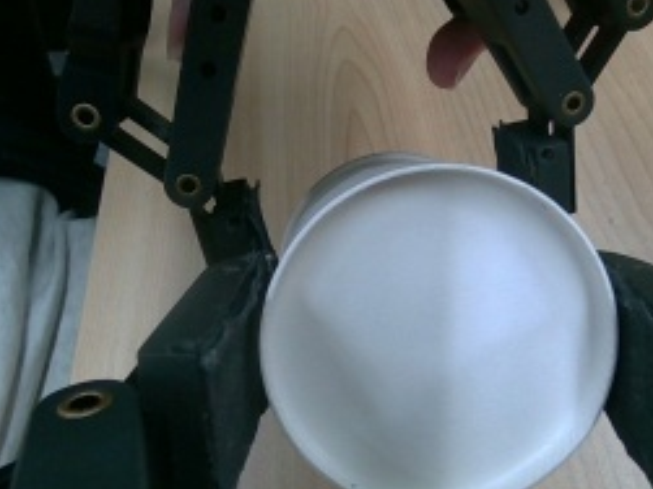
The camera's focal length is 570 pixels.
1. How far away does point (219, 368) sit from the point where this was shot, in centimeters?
I'd say 7.1 centimeters.
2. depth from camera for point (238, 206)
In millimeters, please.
I'd say 125 millimeters.
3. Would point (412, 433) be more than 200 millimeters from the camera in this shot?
no
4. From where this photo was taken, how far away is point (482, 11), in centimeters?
Maybe 11.6 centimeters.
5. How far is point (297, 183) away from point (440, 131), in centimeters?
It's about 7.0 centimeters.
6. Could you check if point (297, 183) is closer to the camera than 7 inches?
no
